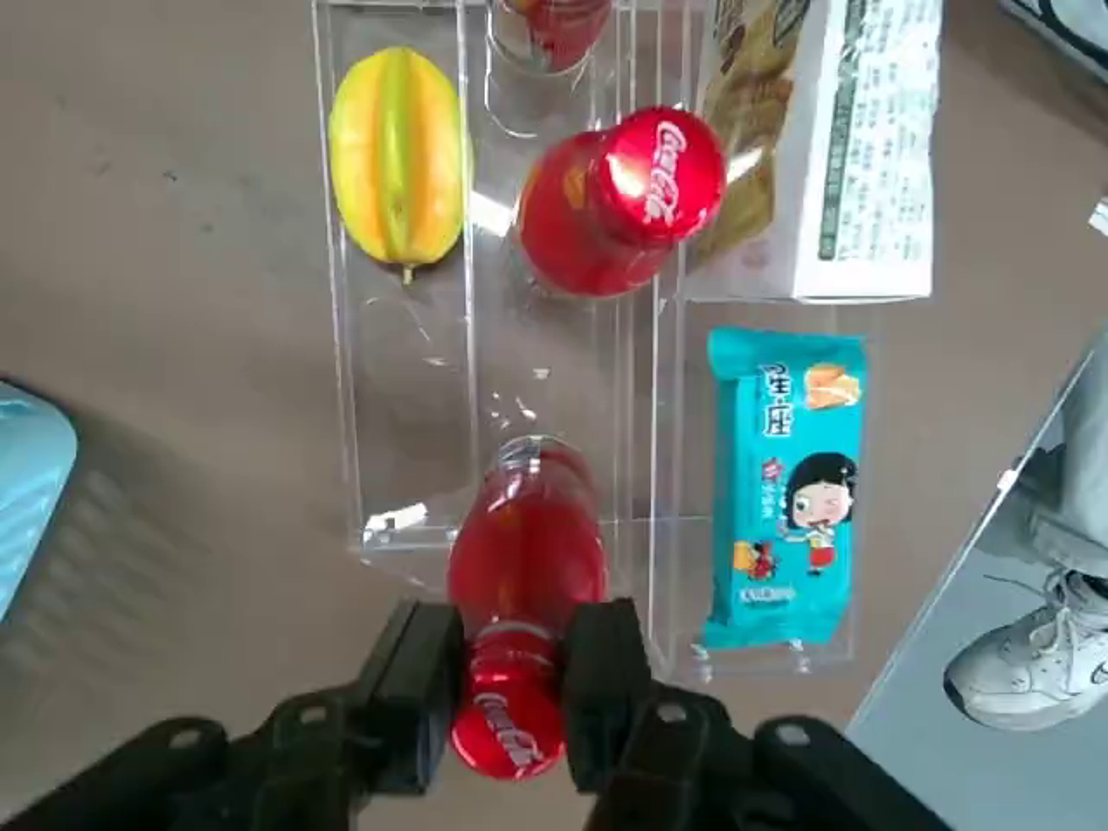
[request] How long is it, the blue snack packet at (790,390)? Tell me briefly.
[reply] Somewhere around 0.116 m.
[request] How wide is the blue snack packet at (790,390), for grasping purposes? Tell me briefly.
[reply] Somewhere near 0.049 m.
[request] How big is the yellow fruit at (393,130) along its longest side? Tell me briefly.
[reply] I make the yellow fruit at (393,130) about 0.103 m.
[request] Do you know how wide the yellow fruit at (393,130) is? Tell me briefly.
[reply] About 0.065 m.
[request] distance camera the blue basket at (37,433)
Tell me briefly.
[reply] Estimated at 0.343 m.
